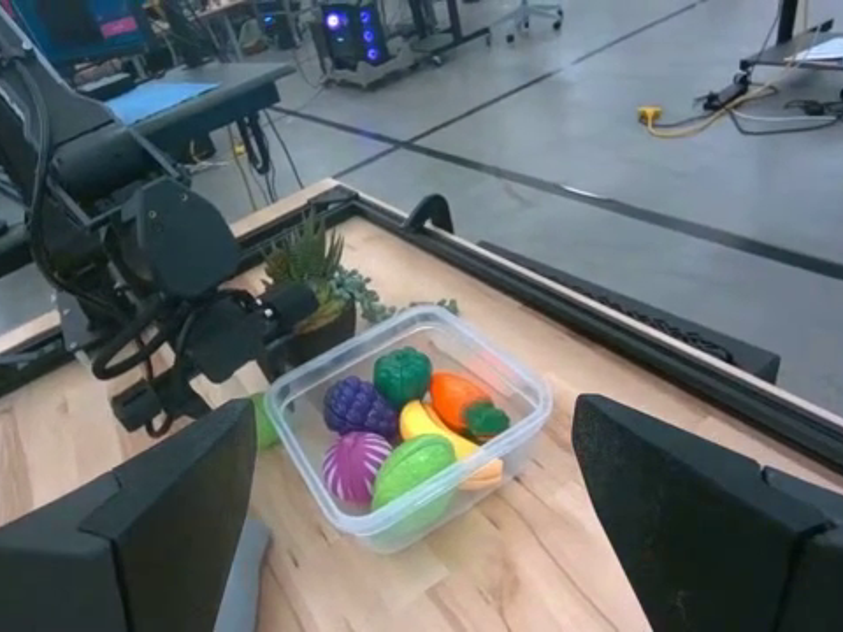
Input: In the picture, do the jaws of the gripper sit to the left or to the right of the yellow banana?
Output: Left
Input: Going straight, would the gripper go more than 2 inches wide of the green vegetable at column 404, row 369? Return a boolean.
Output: True
